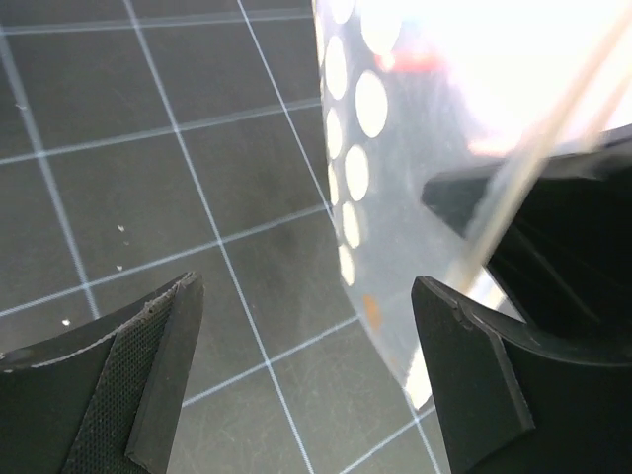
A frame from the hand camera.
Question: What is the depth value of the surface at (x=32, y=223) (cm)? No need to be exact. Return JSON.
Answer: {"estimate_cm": 28}

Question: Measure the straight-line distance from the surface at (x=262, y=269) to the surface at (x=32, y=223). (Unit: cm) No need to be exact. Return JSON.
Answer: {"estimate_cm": 17}

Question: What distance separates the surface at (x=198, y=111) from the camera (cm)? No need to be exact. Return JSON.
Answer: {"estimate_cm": 35}

